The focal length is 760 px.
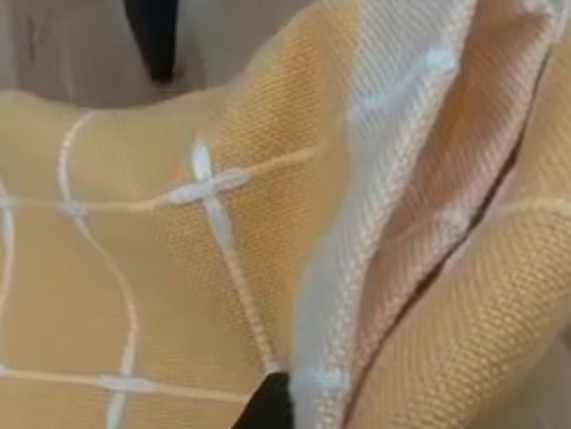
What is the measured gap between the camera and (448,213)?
85mm

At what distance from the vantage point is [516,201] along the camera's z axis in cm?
8.0

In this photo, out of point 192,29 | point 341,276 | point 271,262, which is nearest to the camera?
point 341,276

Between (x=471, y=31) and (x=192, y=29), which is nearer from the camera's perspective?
(x=471, y=31)

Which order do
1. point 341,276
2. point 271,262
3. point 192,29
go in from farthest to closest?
point 192,29 > point 271,262 > point 341,276

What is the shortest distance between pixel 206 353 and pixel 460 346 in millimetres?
57

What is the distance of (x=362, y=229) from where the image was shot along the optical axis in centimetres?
8.4

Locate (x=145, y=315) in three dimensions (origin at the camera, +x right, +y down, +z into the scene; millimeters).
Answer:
(-24, 17, 127)

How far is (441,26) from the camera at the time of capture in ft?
0.298

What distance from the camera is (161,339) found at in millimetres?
125

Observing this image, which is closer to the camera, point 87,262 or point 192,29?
point 87,262

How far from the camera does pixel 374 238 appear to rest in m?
0.084

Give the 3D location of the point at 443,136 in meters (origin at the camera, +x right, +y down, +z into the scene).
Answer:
(0.018, -0.009, 0.090)

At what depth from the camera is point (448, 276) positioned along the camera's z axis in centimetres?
8.0

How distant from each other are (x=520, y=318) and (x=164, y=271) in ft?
0.215

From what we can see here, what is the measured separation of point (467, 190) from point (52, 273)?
8.1 centimetres

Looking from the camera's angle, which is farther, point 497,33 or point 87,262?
point 87,262

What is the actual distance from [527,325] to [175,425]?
65mm

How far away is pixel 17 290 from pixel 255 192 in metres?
0.052

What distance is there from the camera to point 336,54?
0.105 metres

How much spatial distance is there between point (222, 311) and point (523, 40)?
2.36 inches

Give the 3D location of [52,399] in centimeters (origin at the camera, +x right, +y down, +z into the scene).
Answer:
(-4.0, 3.2, 12.6)

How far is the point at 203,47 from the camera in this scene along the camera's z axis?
187 millimetres
